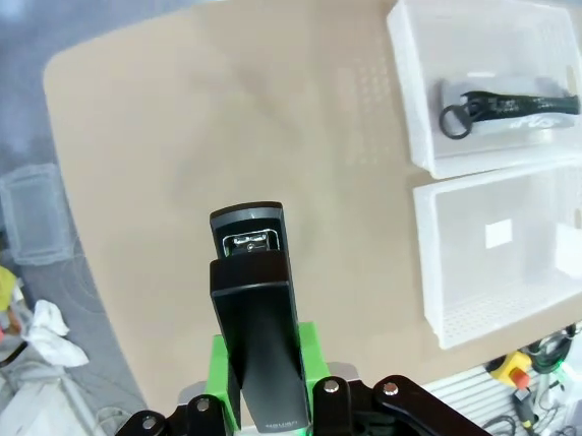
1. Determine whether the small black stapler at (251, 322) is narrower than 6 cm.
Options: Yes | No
Yes
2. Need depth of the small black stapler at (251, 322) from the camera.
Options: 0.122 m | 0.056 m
0.122 m
